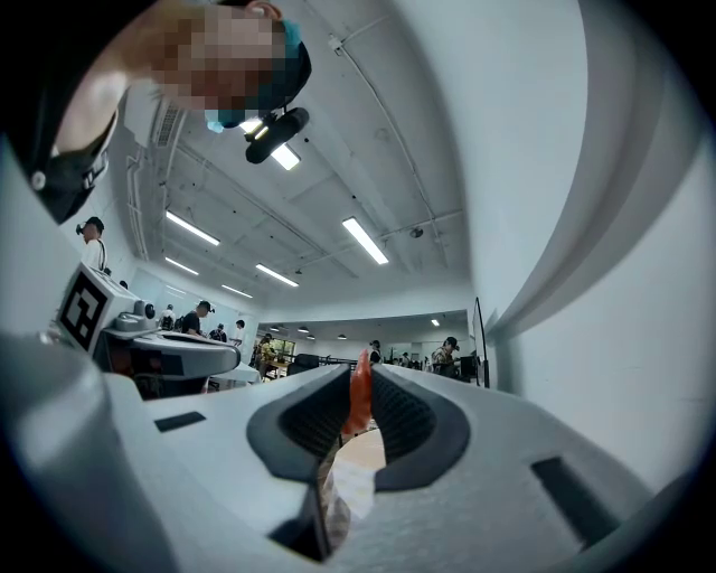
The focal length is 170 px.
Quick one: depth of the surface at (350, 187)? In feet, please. 6.7
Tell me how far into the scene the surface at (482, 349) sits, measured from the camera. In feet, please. 4.2
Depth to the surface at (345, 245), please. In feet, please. 11.9
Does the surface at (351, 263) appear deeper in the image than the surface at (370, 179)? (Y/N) Y
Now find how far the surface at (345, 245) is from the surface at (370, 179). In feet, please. 5.6
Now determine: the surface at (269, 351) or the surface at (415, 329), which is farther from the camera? surface at (415, 329)
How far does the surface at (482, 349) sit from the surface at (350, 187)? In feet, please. 7.7
